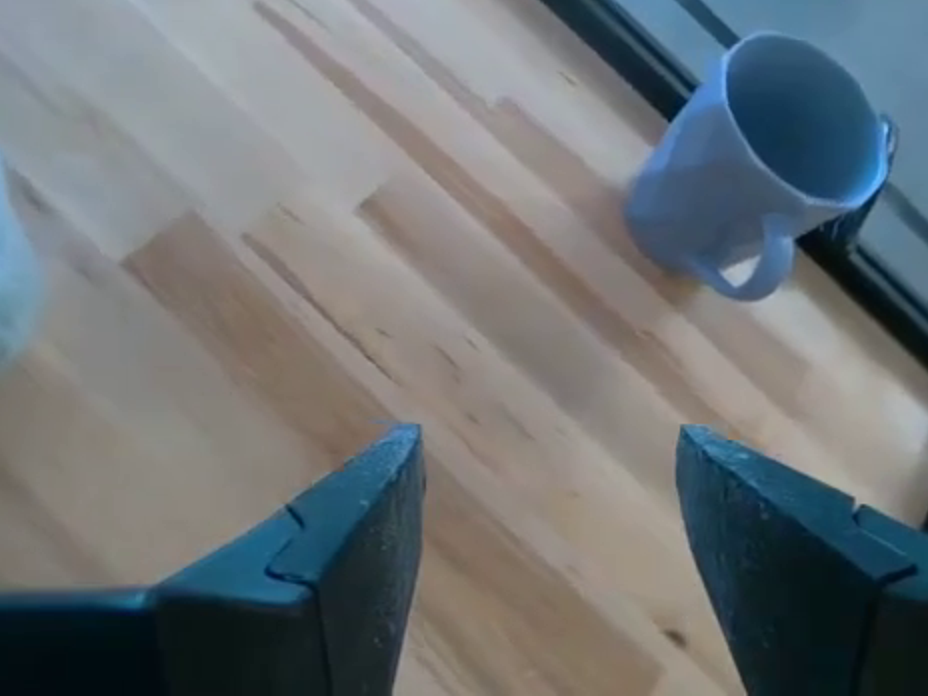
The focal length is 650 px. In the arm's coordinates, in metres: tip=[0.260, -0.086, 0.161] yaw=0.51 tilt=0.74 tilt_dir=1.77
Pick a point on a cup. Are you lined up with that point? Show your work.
Cup: at (815, 157)
Spot straight below the gripper: (409, 520)
Gap right in the picture ≈ 0.183 m
Gap up in the picture ≈ 0.171 m
Picture right, in the arm's axes = (cos(yaw), sin(yaw)) = (cos(0.51), sin(0.51)) = (0.873, 0.488)
Picture up, in the arm's axes = (-sin(yaw), cos(yaw)) = (-0.488, 0.873)
Move = gap right × picture right + gap up × picture up = 0.183 × (0.873, 0.488) + 0.171 × (-0.488, 0.873) = (0.076, 0.239) m
Target = tip + move = (0.260, -0.086) + (0.076, 0.239) = (0.336, 0.153) m
Distance to move = √(0.076² + 0.239²) = 0.251 m
Lined up (within 0.02 m)? 0.251 ≥ 0.02, so no
